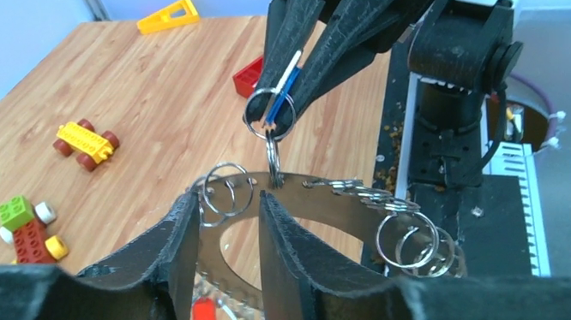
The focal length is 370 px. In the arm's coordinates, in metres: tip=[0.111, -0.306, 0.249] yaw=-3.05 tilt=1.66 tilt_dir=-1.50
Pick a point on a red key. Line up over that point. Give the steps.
Red key: at (204, 306)
Spot straight below the gripper: below the picture
Gap right in the picture ≈ -0.083 m
Gap up in the picture ≈ 0.053 m
Picture right, in the arm's axes = (cos(yaw), sin(yaw)) = (cos(-3.05), sin(-3.05)) = (-0.996, -0.091)
Picture up, in the arm's axes = (-sin(yaw), cos(yaw)) = (0.091, -0.996)
Move = gap right · picture right + gap up · picture up = -0.083 · (-0.996, -0.091) + 0.053 · (0.091, -0.996) = (0.087, -0.045) m
New position = tip + move = (0.111, -0.306) + (0.087, -0.045) = (0.198, -0.351) m
Distance to move = √(0.087² + (-0.045)²) = 0.098 m
Lined up before the move (within 0.02 m)? 0.098 ≥ 0.02, so no
